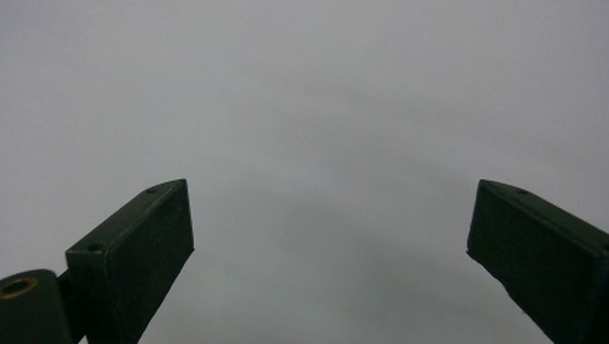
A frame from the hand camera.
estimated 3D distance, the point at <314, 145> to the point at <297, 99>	31 mm.
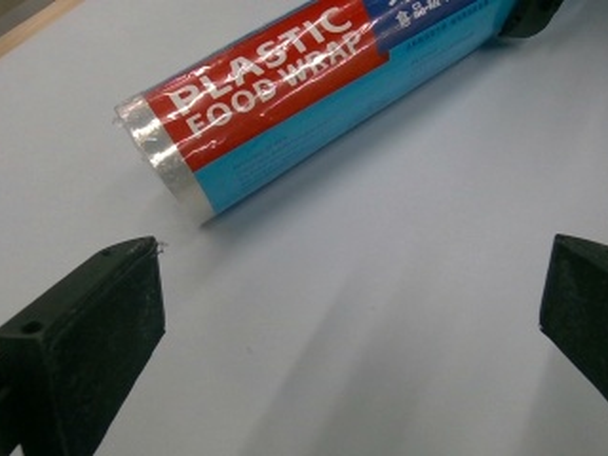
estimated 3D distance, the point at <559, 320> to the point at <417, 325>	65 mm.
